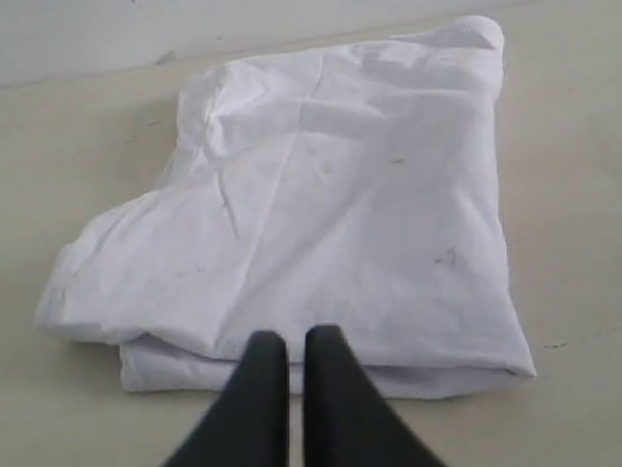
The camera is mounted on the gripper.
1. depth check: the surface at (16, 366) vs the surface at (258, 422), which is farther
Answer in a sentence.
Of the surface at (16, 366) and the surface at (258, 422), the camera is farther from the surface at (16, 366).
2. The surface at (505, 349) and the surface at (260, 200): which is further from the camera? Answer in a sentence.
Depth comparison of the surface at (505, 349) and the surface at (260, 200): the farther is the surface at (260, 200).
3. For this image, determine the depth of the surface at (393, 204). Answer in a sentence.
The camera is separated from the surface at (393, 204) by 38.7 cm.
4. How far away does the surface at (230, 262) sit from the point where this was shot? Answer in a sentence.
The camera's distance to the surface at (230, 262) comes out to 39.4 cm.
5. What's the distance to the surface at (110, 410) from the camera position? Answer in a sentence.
The distance between the lens and the surface at (110, 410) is 35.8 cm.
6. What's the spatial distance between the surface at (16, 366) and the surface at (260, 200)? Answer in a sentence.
The real-world distance between the surface at (16, 366) and the surface at (260, 200) is approximately 16.4 cm.
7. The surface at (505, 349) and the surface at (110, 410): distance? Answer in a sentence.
The surface at (505, 349) and the surface at (110, 410) sit about 19.5 cm from each other.
